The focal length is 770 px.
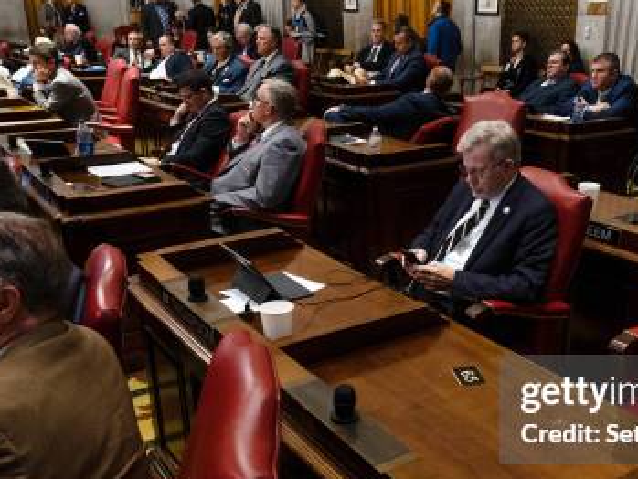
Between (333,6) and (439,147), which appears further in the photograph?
(333,6)

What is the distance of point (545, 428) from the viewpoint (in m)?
1.64

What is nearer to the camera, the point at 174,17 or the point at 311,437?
the point at 311,437

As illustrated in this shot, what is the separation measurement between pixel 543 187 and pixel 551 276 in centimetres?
34

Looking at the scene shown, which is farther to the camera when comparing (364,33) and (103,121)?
(364,33)

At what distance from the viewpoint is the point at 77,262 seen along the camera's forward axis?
358cm

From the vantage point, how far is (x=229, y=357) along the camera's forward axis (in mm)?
1434

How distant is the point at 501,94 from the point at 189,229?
2475 millimetres

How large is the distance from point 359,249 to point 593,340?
1.85 metres

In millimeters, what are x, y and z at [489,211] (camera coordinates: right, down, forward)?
(628, -105, 2791)

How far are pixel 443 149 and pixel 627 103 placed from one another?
1.95 metres

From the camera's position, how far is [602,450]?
1568mm

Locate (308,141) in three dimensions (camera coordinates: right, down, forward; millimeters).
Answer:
(-50, -495, 3963)

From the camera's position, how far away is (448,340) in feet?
6.87

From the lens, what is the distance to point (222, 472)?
114 centimetres

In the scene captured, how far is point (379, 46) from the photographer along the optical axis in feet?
28.9

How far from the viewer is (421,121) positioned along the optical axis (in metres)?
5.37

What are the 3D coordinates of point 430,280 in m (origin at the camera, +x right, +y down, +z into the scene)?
(0.40, 0.15, 2.70)

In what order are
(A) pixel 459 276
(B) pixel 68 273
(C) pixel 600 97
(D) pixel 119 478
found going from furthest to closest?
1. (C) pixel 600 97
2. (A) pixel 459 276
3. (B) pixel 68 273
4. (D) pixel 119 478

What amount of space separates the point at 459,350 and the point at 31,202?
2748 millimetres

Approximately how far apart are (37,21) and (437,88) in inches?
469

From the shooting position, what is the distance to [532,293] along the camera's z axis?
101 inches

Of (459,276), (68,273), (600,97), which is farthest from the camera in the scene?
(600,97)
